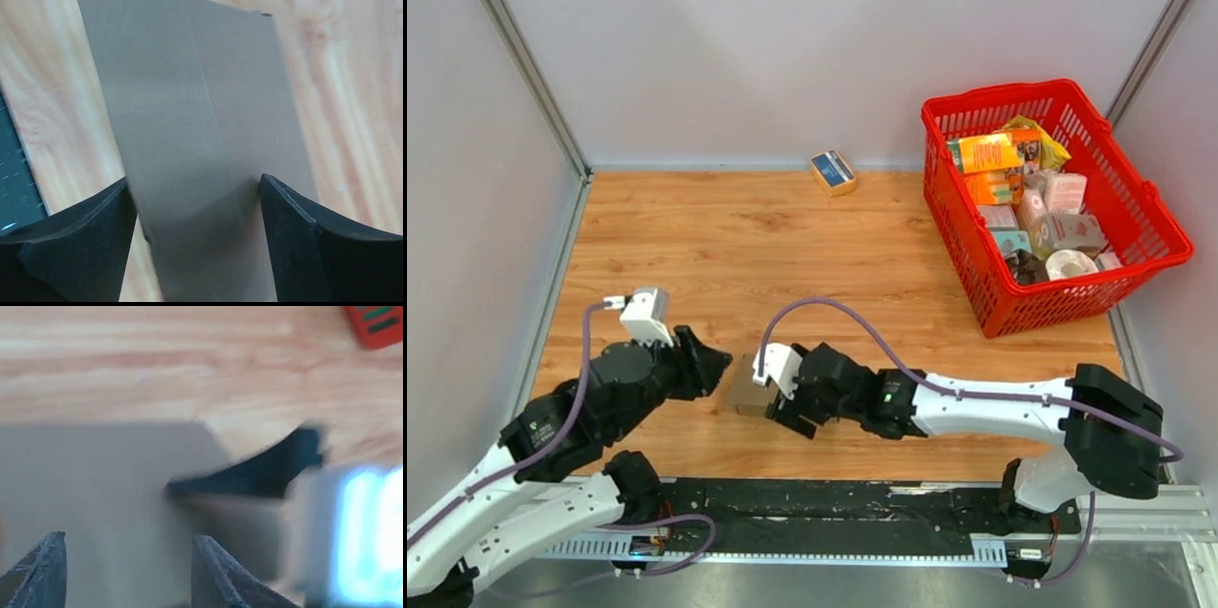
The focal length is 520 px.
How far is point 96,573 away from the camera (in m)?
0.264

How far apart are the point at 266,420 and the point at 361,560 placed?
0.361 meters

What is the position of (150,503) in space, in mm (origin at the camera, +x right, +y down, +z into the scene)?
(-31, 28, 307)

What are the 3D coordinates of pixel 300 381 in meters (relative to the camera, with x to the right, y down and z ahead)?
(0.097, -0.076, 0.548)

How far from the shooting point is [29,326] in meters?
0.389

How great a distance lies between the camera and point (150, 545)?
28.9 centimetres

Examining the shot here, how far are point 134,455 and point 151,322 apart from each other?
173mm

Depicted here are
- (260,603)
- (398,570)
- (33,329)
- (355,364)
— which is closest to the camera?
(260,603)

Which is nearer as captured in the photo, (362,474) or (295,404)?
(362,474)

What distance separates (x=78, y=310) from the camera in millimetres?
417

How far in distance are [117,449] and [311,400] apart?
0.282m

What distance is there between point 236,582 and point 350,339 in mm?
548

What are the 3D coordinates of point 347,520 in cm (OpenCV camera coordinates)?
(4.2, 1.9, 15.7)

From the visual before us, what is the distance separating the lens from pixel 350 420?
0.578 metres

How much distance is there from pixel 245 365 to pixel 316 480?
13.82 inches

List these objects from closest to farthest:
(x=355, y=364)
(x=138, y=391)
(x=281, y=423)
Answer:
(x=138, y=391) < (x=281, y=423) < (x=355, y=364)

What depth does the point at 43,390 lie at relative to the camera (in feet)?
1.259

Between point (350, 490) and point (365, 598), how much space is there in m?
0.031

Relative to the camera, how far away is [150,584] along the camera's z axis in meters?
0.278

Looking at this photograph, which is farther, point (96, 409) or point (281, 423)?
point (281, 423)

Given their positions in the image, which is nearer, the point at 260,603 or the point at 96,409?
the point at 260,603

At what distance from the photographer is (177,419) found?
449mm

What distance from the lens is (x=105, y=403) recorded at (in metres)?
0.412
